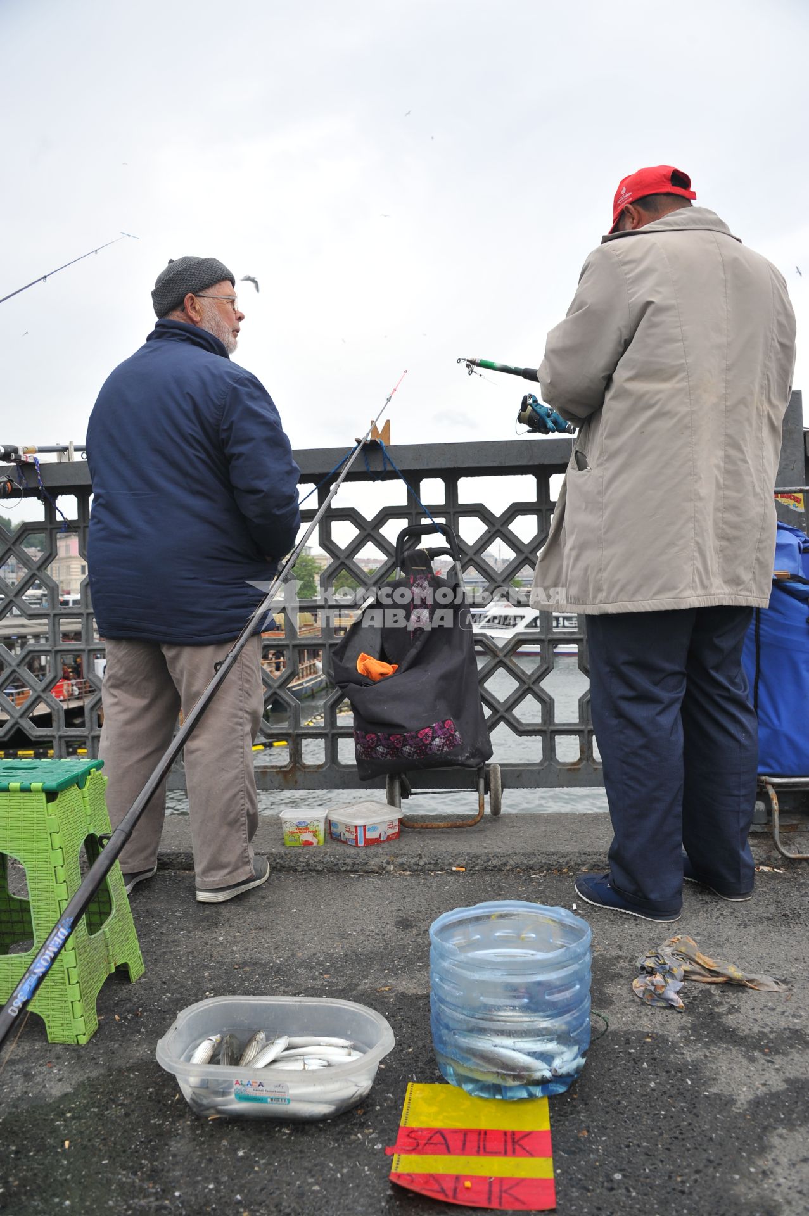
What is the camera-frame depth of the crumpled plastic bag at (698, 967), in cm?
181.2
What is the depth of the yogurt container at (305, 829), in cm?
281.8
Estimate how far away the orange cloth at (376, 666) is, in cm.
290.8
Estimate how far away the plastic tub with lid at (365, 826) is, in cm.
283.4
